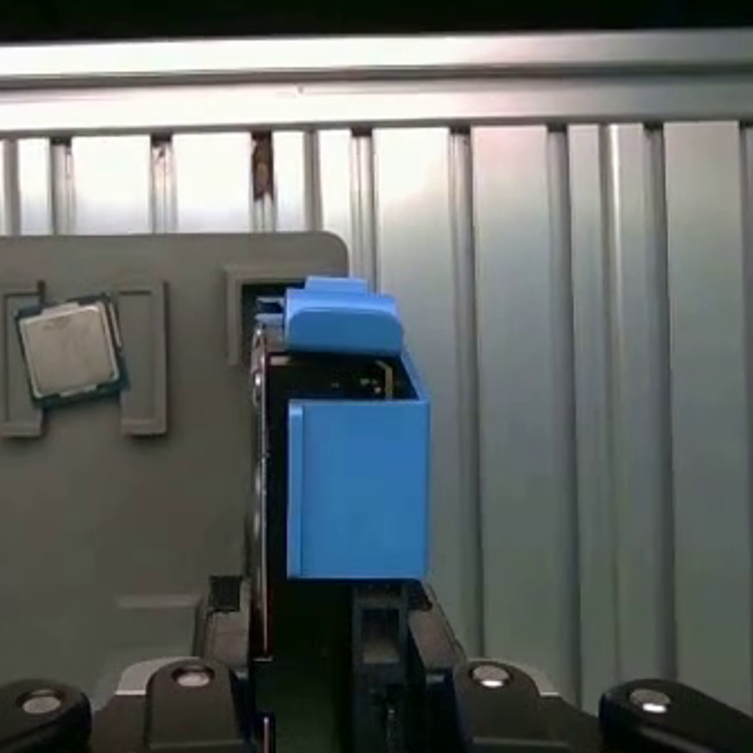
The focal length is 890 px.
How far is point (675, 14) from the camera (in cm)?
118.0
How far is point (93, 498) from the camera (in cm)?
34.3
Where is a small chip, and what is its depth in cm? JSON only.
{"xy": [68, 339], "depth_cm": 33.1}
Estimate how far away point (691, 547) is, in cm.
36.2
